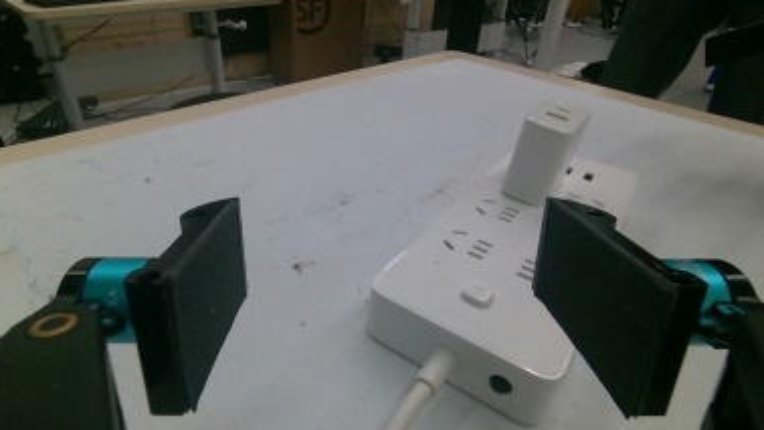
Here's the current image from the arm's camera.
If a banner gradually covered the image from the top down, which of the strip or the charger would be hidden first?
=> The charger
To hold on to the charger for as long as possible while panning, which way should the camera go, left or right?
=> Right
